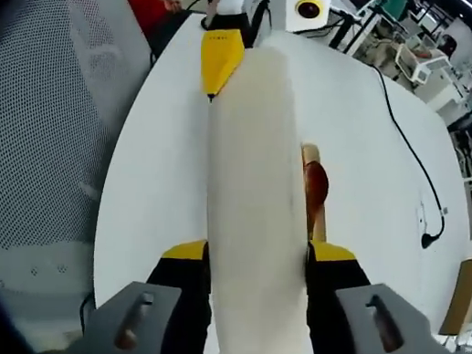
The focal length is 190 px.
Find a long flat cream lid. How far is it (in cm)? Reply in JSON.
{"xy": [256, 218], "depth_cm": 9.4}
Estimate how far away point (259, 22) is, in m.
0.159
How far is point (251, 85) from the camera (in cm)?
12.0
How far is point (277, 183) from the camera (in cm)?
9.9
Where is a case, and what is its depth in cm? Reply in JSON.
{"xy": [316, 191], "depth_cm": 23.0}
